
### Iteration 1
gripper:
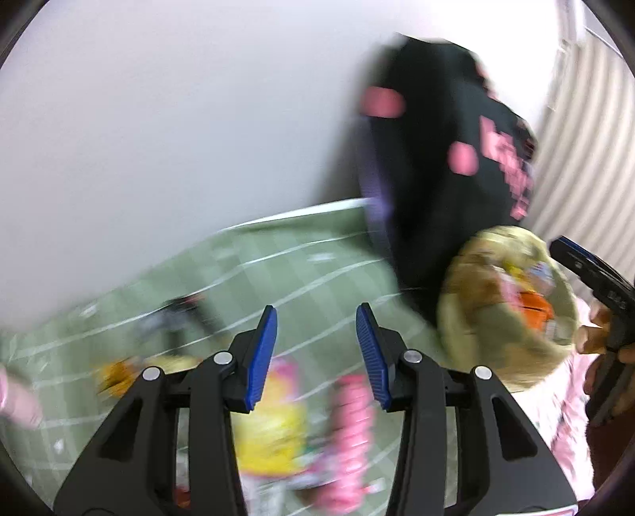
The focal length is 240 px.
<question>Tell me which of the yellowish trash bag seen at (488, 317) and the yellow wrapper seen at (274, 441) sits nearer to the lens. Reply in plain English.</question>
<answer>The yellow wrapper is the nearer one.</answer>
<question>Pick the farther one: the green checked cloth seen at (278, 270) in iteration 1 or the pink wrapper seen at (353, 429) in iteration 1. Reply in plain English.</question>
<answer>the green checked cloth</answer>
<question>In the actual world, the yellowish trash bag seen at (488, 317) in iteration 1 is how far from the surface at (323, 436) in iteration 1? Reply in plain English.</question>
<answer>0.209 m</answer>

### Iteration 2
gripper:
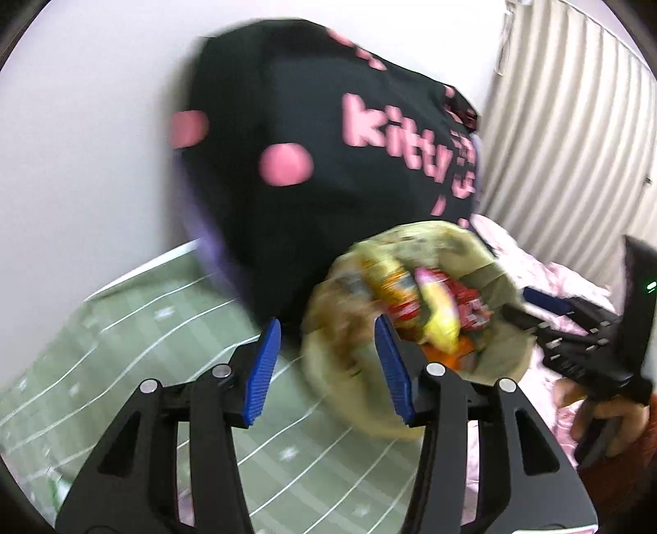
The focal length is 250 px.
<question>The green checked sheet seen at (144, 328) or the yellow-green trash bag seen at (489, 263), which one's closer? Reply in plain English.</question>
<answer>Going with the green checked sheet.</answer>
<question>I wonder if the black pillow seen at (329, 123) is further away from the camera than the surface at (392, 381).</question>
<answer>Yes</answer>
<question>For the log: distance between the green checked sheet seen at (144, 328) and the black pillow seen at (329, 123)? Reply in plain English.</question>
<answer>Close to 0.281 m.</answer>
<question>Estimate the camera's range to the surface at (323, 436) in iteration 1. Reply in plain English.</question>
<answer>0.177 m.</answer>
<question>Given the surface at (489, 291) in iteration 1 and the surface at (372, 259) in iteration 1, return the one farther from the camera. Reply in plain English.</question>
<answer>The surface at (372, 259) in iteration 1 is the farther one.</answer>
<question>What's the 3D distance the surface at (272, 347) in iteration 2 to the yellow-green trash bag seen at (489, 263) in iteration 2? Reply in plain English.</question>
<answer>I'd say 0.292 m.</answer>
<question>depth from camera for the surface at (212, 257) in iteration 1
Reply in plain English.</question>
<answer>Roughly 0.236 m from the viewpoint.</answer>
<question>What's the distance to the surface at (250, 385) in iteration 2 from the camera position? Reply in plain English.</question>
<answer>Roughly 0.069 m.</answer>
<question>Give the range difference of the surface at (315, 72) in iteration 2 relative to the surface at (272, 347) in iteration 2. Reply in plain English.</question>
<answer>About 0.102 m further away.</answer>
